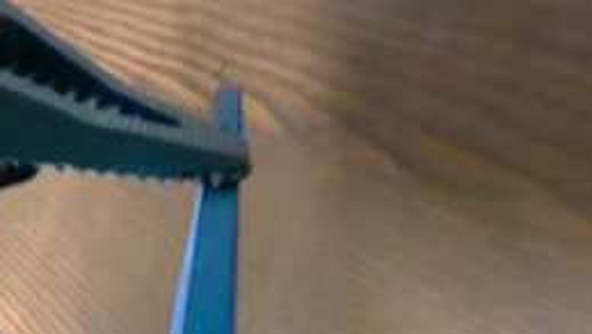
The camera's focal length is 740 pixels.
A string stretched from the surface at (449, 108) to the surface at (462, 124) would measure 0.010 meters.
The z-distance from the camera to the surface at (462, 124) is 0.326 meters.
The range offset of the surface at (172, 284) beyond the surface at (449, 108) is 0.054 meters.
